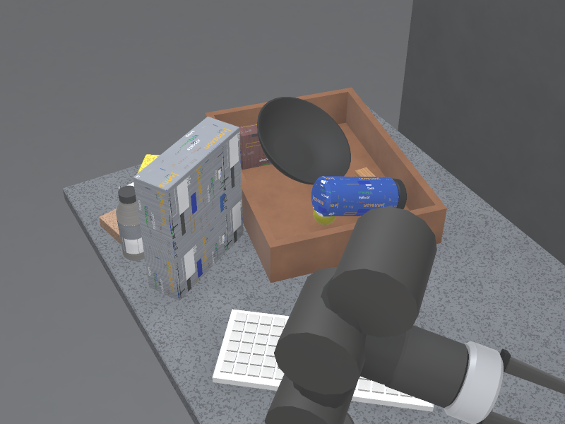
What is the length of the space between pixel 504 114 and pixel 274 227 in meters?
0.506

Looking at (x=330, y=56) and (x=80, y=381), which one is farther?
(x=330, y=56)

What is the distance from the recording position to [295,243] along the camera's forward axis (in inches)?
46.95

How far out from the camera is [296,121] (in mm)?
1431

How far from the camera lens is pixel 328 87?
3.083 meters

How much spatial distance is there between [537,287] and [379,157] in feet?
1.260

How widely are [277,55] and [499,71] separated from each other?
1923mm

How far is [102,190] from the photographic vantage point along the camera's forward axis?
55.48 inches

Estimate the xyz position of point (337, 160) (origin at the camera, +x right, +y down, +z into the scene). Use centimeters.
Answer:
(9.9, -9.3, 141.2)

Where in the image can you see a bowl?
(302, 140)

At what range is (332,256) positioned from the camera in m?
1.237

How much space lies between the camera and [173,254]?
113.6cm

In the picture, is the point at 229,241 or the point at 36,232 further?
the point at 36,232

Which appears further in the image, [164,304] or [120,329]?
[120,329]

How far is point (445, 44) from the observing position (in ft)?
5.126

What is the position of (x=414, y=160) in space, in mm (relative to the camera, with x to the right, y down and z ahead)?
(253, -99, 1486)

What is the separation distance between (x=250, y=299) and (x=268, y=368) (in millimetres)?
153

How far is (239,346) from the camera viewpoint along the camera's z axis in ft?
3.641

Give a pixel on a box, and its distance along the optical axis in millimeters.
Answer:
(191, 206), 1132 millimeters
